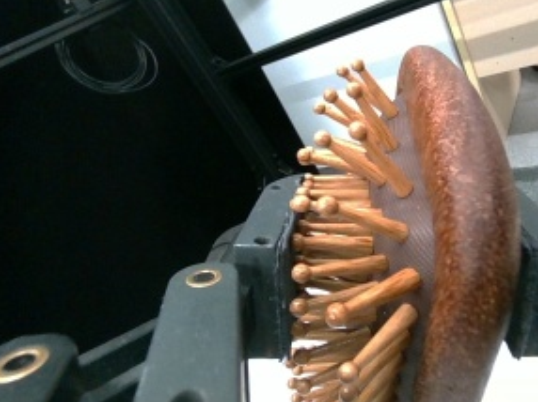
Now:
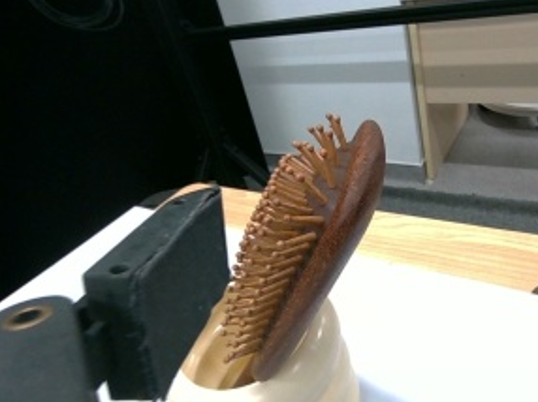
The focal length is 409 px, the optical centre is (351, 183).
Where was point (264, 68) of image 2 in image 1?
[301, 84]
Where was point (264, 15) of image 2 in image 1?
[291, 32]
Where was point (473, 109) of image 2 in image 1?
[525, 72]
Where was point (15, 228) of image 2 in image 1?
[109, 294]
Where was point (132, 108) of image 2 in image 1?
[186, 155]
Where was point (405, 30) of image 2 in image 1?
[440, 8]
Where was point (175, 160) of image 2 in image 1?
[237, 196]
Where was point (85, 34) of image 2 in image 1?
[129, 96]
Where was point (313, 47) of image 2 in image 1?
[345, 51]
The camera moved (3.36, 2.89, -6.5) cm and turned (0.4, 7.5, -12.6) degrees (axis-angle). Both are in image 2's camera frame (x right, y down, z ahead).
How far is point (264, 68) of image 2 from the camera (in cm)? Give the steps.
Match in image 1: (301, 84)
Lens distortion: small
With the camera's turn undone = (301, 84) rotated by (-0.4, -7.5, 12.6) degrees = (269, 70)
Disparity in x = 269 - 264 = 5 px, too small to triangulate
Depth ≈ 161.8 cm
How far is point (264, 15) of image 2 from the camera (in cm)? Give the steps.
Match in image 1: (291, 32)
Lens distortion: small
With the camera's turn undone = (291, 32) rotated by (-0.4, -7.5, 12.6) degrees = (271, 16)
Disparity in x = 271 - 264 = 7 px, too small to triangulate
Depth ≈ 146.8 cm
